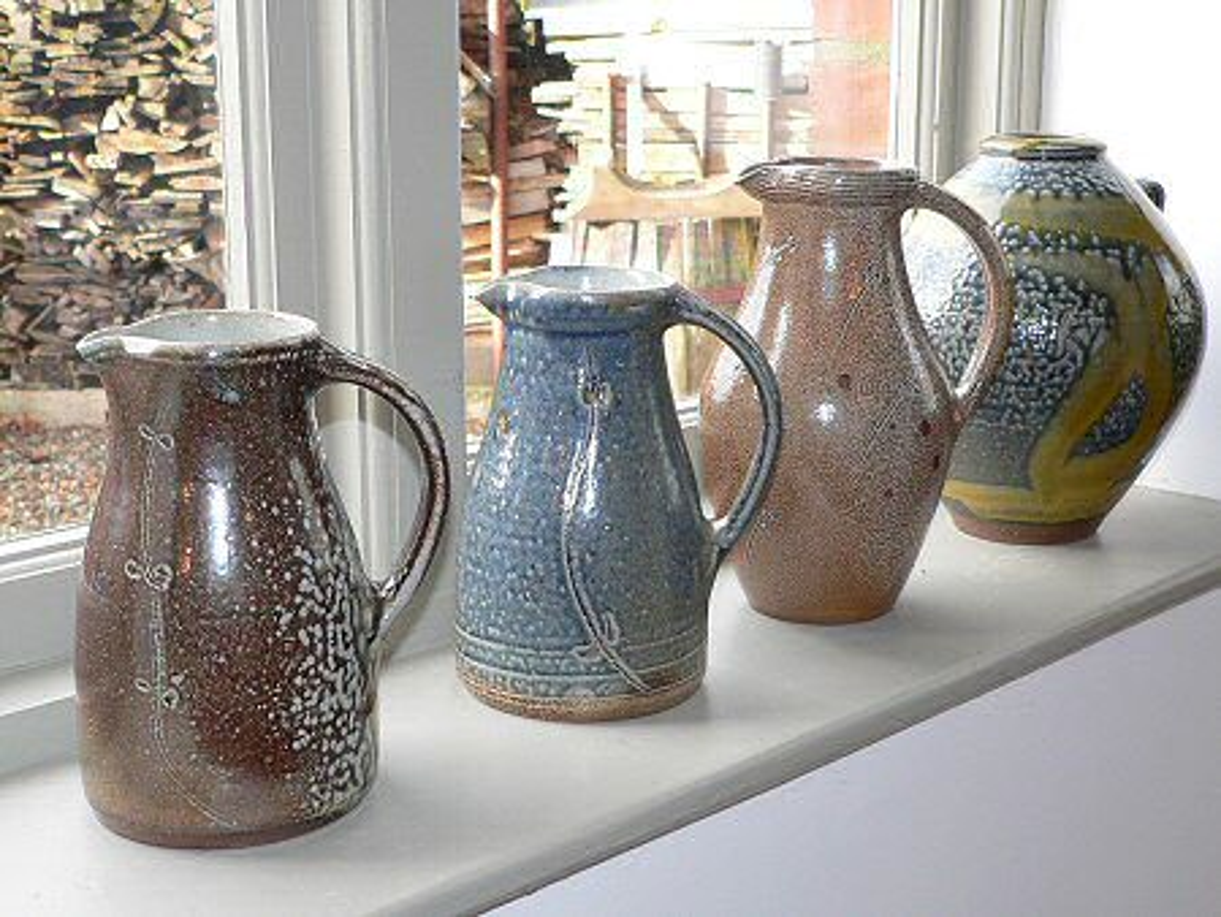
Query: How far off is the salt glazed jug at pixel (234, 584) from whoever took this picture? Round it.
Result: Around 1.2m.
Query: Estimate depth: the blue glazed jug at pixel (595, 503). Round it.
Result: The depth is 1.3m.
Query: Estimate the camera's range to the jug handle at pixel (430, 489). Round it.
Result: I'd estimate 1.3m.
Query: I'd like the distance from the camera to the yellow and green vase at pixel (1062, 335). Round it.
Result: Roughly 1.6m from the viewpoint.
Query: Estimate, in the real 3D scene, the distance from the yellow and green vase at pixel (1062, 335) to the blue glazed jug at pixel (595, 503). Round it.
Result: Close to 0.4m.
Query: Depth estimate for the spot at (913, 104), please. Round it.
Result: The depth is 1.9m.
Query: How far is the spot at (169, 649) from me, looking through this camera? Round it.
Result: Somewhere near 1.2m.
